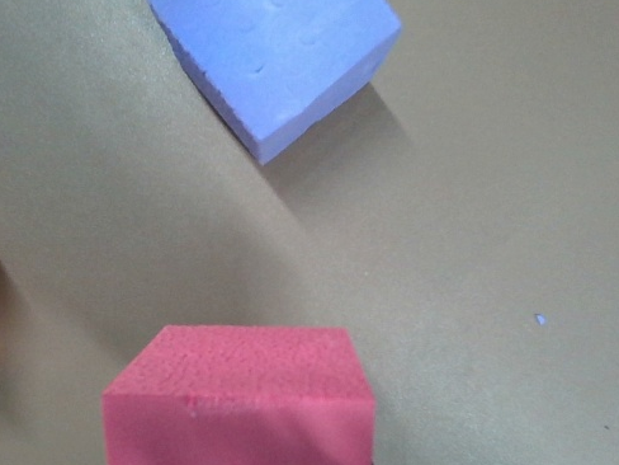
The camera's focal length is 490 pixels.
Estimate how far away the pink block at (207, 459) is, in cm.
11.0
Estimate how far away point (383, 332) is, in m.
0.23
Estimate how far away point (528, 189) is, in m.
0.22
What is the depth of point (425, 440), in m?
0.24
